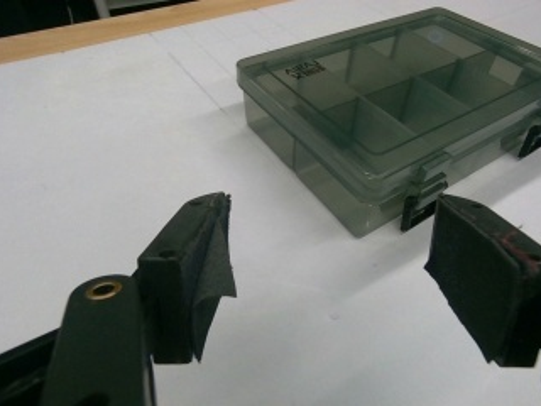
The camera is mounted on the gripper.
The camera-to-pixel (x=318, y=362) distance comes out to twenty-four centimetres.
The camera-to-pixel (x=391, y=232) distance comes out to thirty-one centimetres.
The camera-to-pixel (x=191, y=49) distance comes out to fifty-four centimetres.
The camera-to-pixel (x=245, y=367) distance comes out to twenty-three centimetres.
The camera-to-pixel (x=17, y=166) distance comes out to thirty-six centimetres.
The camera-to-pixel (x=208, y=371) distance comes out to twenty-three centimetres.
